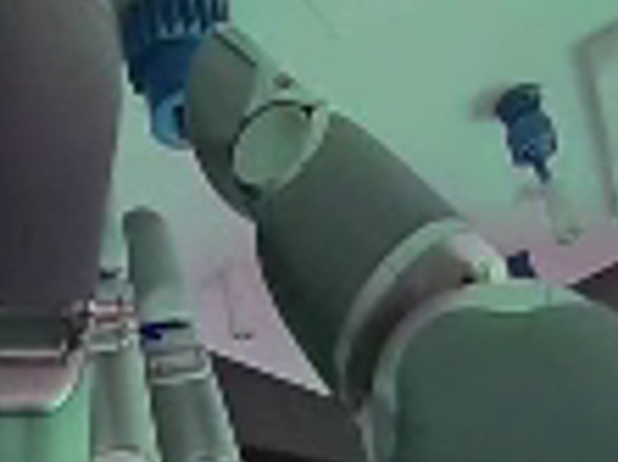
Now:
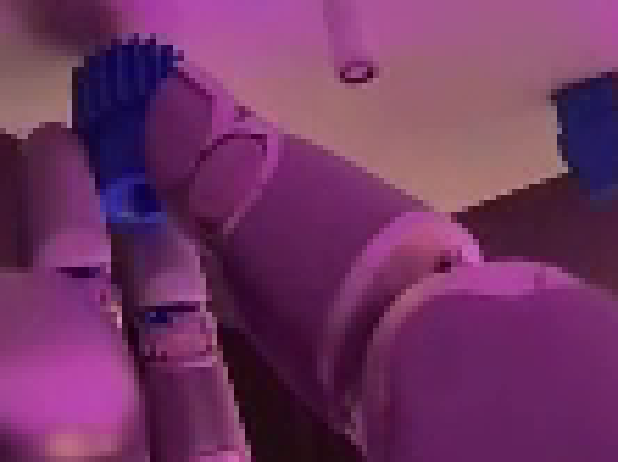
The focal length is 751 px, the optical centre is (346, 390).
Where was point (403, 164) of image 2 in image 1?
hidden
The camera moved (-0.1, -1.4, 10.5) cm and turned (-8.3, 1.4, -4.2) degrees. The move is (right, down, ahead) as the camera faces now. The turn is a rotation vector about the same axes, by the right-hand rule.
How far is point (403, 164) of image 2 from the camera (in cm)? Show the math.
In image 1: hidden, so can't triangulate
Estimated depth ≈ 21.5 cm
